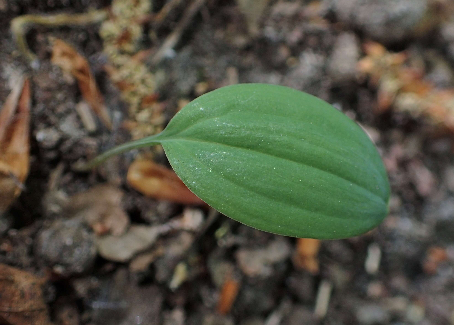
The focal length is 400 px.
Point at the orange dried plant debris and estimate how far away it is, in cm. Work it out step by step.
Pixel: (81, 76)
Opposite edges: (55, 39), (111, 127)
Size in pixels = sqrt((111 - 55)**2 + (127 - 39)**2) = 104 px
Physical size ~ 2.6 cm
Depth = focal length * physical size / size in pixels = 400 * 2.6 / 104 = 10.0 cm
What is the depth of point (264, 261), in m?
0.10
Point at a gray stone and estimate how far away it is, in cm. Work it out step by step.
Pixel: (344, 58)
Opposite edges: (339, 80), (349, 32)
Size in pixels = sqrt((349 - 339)**2 + (80 - 32)**2) = 49 px
Physical size ~ 1.5 cm
Depth = focal length * physical size / size in pixels = 400 * 1.5 / 49 = 12.2 cm
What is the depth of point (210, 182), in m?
0.07
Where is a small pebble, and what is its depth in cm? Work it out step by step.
Pixel: (66, 247)
Opposite edges: (35, 239), (96, 254)
Size in pixels = sqrt((96 - 35)**2 + (254 - 239)**2) = 63 px
Physical size ~ 1.4 cm
Depth = focal length * physical size / size in pixels = 400 * 1.4 / 63 = 8.9 cm
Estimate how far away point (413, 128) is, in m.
0.13
